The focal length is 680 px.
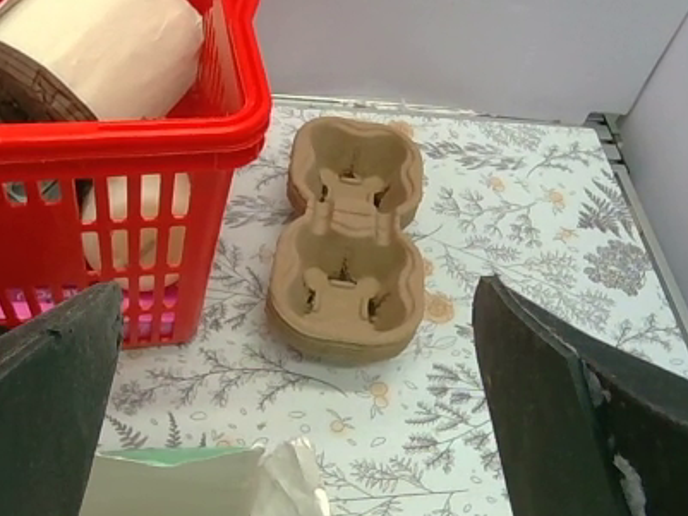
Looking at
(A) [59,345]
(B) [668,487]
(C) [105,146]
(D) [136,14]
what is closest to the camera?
(B) [668,487]

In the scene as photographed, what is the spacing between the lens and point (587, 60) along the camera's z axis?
0.674 meters

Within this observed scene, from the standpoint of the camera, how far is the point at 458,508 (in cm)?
45.4

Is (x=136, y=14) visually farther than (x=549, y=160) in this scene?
No

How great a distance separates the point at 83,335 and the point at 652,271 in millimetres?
577

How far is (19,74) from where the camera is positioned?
366 mm

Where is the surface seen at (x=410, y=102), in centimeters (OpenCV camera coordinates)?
(6.9, -16.4, 70.2)

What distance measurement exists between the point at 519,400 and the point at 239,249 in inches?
17.37

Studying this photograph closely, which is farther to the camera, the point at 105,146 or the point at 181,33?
the point at 181,33

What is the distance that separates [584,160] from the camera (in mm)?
678

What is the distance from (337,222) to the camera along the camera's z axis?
0.497 meters

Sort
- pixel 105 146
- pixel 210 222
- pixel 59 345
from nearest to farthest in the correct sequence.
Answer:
pixel 59 345 → pixel 105 146 → pixel 210 222

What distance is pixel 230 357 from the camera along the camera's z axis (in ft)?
1.608

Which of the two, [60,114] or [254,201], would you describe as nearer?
[60,114]

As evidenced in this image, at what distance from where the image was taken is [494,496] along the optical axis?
0.463 meters

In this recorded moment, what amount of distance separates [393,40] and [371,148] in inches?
5.51

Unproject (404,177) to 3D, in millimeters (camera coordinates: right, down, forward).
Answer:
(47, -65, 540)

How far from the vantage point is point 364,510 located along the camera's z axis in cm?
44.3

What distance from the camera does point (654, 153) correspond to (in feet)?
2.244

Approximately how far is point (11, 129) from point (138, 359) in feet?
0.814

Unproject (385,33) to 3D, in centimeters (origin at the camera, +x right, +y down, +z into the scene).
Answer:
(3.9, -21.5, 63.6)

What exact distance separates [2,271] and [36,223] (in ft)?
0.167

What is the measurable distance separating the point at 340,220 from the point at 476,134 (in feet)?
0.792
